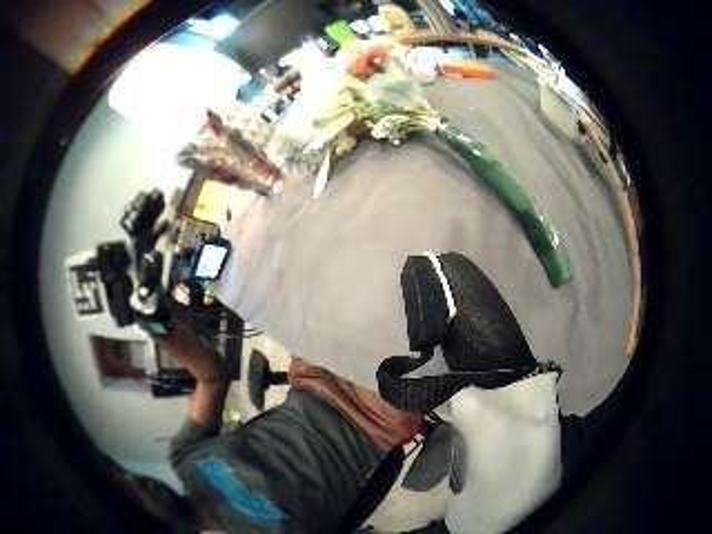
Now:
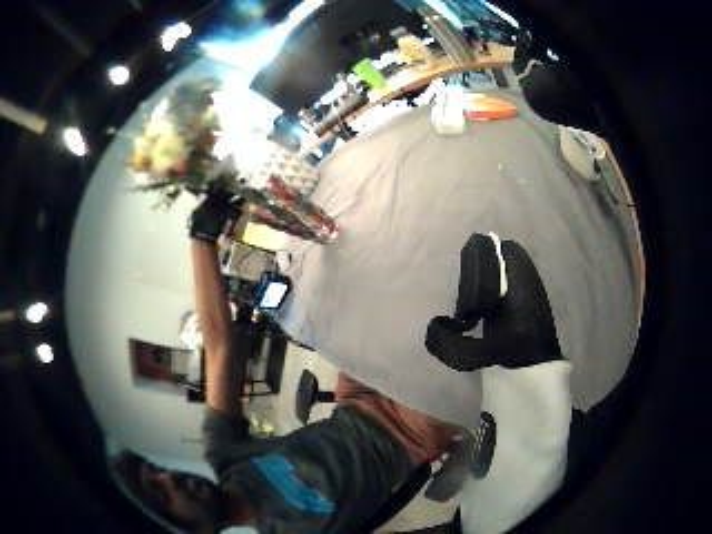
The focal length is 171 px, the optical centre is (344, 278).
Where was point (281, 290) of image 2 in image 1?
[219, 255]
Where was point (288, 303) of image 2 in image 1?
[227, 271]
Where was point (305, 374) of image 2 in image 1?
[255, 355]
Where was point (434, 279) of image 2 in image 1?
[398, 217]
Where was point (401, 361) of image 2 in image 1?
[356, 326]
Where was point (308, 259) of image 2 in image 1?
[249, 217]
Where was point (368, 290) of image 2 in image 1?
[313, 240]
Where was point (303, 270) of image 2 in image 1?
[244, 230]
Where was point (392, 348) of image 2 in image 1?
[344, 309]
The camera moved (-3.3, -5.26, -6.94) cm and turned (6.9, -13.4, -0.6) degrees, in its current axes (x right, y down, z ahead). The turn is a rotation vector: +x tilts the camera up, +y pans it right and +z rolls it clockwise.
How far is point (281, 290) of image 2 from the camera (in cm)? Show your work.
In image 1: (219, 255)
Lens distortion: too large to triangulate
Estimated depth ≈ 57.3 cm
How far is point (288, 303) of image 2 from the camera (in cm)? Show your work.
In image 1: (227, 271)
Lens distortion: too large to triangulate
Estimated depth ≈ 56.8 cm
